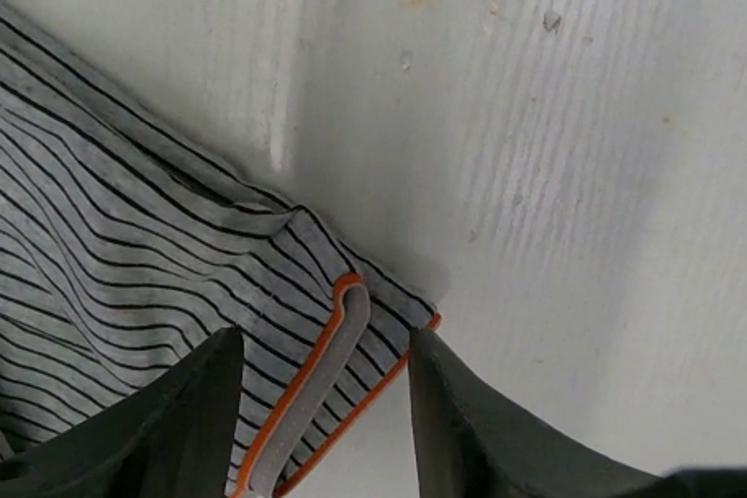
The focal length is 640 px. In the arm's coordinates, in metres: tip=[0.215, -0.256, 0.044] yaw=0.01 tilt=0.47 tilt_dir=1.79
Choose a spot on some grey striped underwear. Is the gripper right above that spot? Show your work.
Grey striped underwear: at (36, 246)
Where the gripper would land: (336, 306)
Error right in the picture ≈ -0.083 m
Error up in the picture ≈ 0.009 m
Picture right, in the arm's axes = (cos(yaw), sin(yaw)) = (cos(0.01), sin(0.01)) = (1.000, 0.010)
Picture up, in the arm's axes = (-sin(yaw), cos(yaw)) = (-0.010, 1.000)
Move = error right * picture right + error up * picture up = -0.083 * (1.000, 0.010) + 0.009 * (-0.010, 1.000) = (-0.083, 0.008) m
New position = tip + move = (0.215, -0.256) + (-0.083, 0.008) = (0.132, -0.248) m
Distance to move = sqrt((-0.083)^2 + 0.008^2) = 0.083 m
Lined up (within 0.02 m)? 0.083 >= 0.02, so no
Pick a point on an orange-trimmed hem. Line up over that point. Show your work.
Orange-trimmed hem: at (349, 279)
Where the gripper would land: (336, 306)
Error right in the picture ≈ 0.004 m
Error up in the picture ≈ 0.008 m
Picture right, in the arm's axes = (cos(yaw), sin(yaw)) = (cos(0.01), sin(0.01)) = (1.000, 0.010)
Picture up, in the arm's axes = (-sin(yaw), cos(yaw)) = (-0.010, 1.000)
Move = error right * picture right + error up * picture up = 0.004 * (1.000, 0.010) + 0.008 * (-0.010, 1.000) = (0.004, 0.008) m
New position = tip + move = (0.215, -0.256) + (0.004, 0.008) = (0.219, -0.248) m
Distance to move = sqrt(0.004^2 + 0.008^2) = 0.009 m
Lined up before the move (within 0.02 m)? 0.009 < 0.02, so yes
